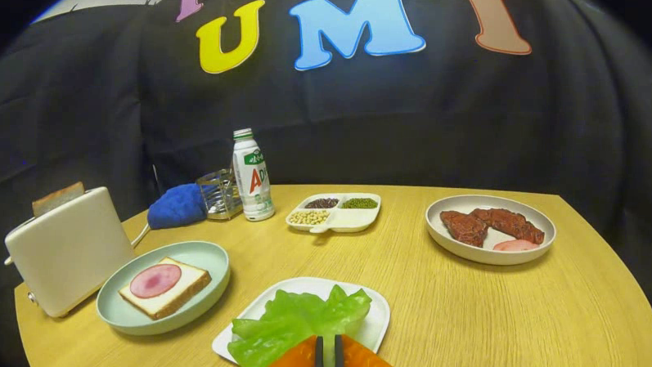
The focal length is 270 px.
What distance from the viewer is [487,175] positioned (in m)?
0.58

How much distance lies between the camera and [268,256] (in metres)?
0.38

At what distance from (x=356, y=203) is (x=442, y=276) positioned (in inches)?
11.05

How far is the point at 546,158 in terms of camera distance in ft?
1.66

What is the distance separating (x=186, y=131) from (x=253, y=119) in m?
0.33

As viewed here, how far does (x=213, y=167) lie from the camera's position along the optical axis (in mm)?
914

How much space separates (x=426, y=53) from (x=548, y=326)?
2.144 feet

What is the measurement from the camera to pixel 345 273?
0.31 m

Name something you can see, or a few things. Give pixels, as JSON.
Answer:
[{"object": "greens", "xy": [290, 321]}]

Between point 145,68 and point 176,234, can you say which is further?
point 145,68

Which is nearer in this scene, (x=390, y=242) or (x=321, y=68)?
(x=390, y=242)

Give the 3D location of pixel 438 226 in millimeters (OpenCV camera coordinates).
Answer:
(175, 71, 384)

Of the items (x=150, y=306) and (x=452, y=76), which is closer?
(x=150, y=306)

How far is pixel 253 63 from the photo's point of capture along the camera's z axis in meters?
0.74

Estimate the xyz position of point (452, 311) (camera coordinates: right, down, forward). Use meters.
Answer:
(0.124, 0.136, 0.208)

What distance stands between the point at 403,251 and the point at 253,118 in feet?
2.15

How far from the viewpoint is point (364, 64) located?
2.021ft

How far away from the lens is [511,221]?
34.6 centimetres
